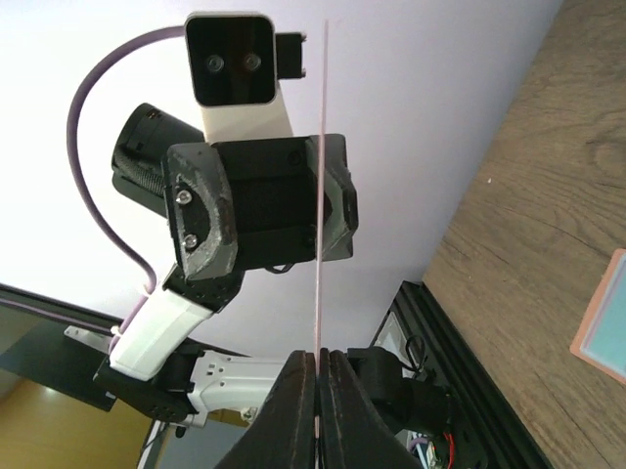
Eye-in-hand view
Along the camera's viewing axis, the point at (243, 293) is 78.6 cm out.
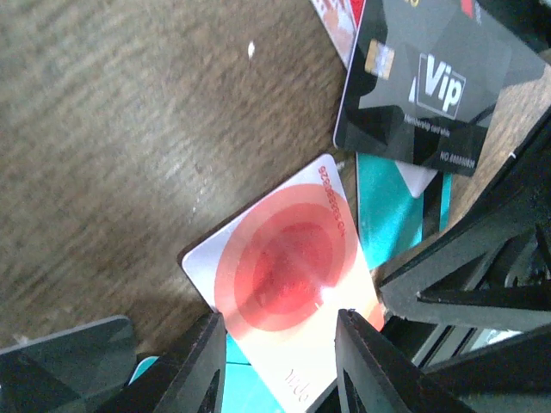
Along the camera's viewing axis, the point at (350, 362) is 8.2 cm out.
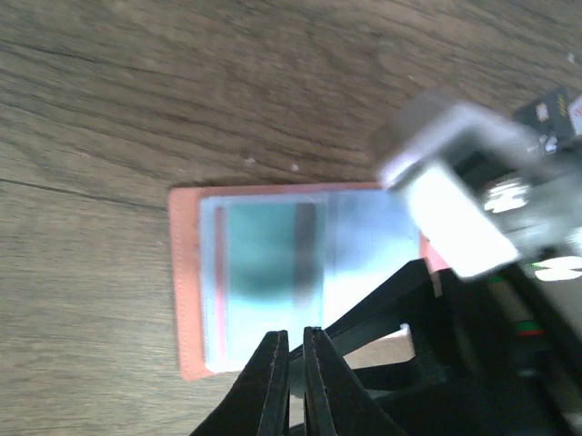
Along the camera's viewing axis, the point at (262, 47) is 18.2 cm out.
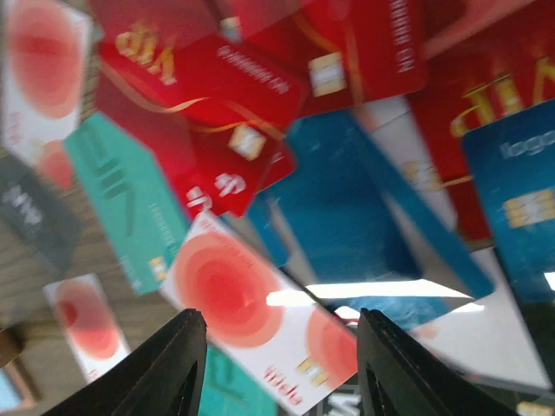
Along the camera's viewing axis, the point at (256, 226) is 13.1 cm out.
